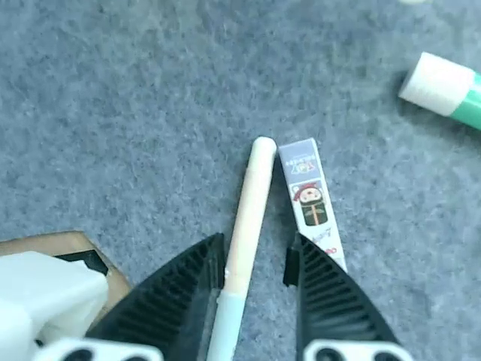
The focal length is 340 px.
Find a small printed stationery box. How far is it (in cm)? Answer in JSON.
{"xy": [310, 195], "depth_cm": 14.6}
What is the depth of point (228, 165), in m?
0.168
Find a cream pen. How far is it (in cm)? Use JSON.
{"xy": [242, 215], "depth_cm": 15.7}
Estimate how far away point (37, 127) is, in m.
0.186
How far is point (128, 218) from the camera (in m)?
0.174
